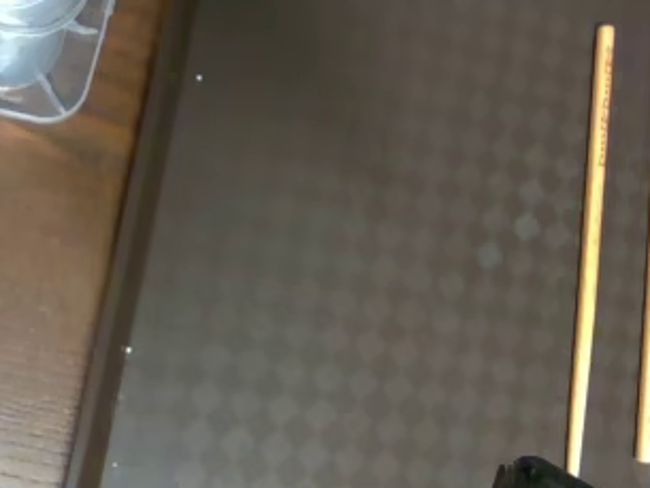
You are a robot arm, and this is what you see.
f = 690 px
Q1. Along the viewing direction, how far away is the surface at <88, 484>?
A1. 27.7 cm.

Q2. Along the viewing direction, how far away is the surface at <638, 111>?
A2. 39.1 cm.

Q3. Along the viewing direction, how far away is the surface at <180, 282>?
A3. 29.7 cm.

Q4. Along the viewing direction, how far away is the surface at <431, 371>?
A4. 33.9 cm.

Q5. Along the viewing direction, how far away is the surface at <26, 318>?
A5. 27.3 cm.

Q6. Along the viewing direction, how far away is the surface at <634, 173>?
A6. 38.8 cm.

